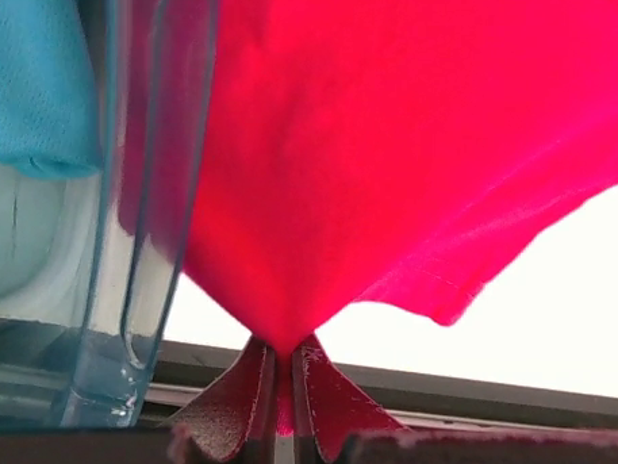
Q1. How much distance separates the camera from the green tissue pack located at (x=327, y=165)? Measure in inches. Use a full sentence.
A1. No green tissue pack in view, so I can't say.

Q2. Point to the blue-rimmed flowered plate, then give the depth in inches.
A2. This photo doesn't show any blue-rimmed flowered plate.

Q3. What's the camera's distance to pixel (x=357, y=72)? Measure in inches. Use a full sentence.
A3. The camera is separated from pixel (x=357, y=72) by 6.7 inches.

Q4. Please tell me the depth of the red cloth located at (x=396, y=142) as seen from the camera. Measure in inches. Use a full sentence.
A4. From the viewpoint of this photo, the red cloth located at (x=396, y=142) is 6.9 inches away.

